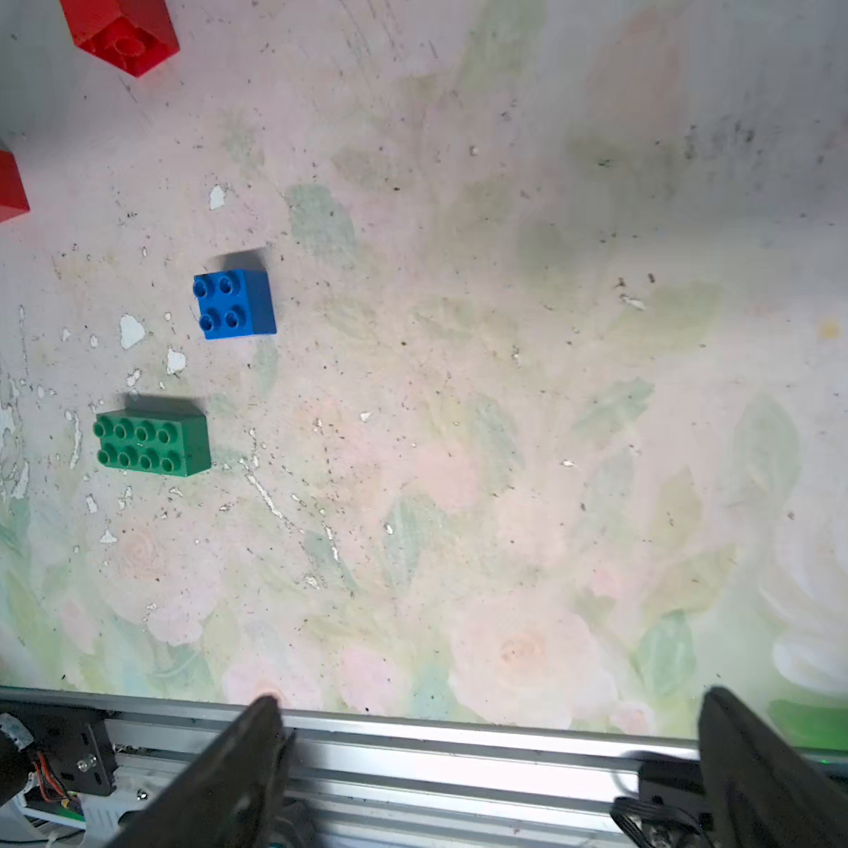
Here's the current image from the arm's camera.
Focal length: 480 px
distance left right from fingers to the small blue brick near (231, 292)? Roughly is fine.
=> About 13 cm left.
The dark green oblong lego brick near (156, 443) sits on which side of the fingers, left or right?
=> Left, as far as I can tell.
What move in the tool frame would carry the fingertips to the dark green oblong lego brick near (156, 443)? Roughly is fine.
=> The gripper should go 20 cm left, 4 cm down and 19 cm forward.
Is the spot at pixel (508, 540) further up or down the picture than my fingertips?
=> The spot at pixel (508, 540) is further up in the picture.
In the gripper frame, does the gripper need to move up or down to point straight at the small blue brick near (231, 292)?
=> For pointing at the small blue brick near (231, 292), the required vertical shift in the end effector's frame is up.
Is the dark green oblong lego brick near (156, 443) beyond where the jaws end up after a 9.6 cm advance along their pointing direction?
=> Yes.
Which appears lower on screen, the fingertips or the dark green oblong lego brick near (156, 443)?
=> In the 2D image, the fingertips appear lower than the dark green oblong lego brick near (156, 443).
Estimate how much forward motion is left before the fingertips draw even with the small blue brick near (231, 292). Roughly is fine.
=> Roughly 19 cm ahead of the tips.
